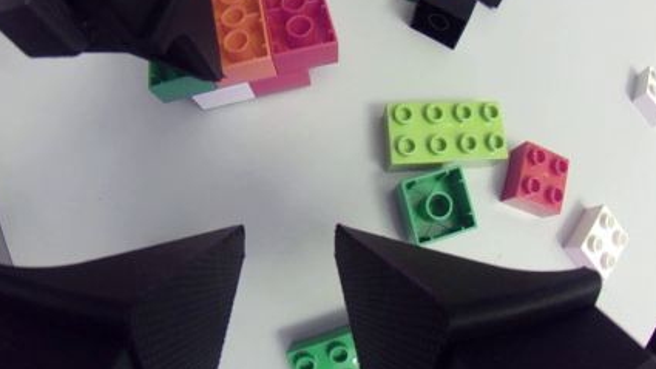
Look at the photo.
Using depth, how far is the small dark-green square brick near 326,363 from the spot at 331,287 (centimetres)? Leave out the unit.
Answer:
4.0
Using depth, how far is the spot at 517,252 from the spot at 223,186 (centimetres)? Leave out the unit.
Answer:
16.7
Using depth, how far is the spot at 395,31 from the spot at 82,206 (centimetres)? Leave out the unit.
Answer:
22.6
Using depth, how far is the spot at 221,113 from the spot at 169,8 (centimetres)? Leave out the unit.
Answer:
12.2
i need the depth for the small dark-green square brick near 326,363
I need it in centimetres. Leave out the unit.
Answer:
14.9
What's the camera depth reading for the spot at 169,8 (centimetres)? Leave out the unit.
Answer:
7.1
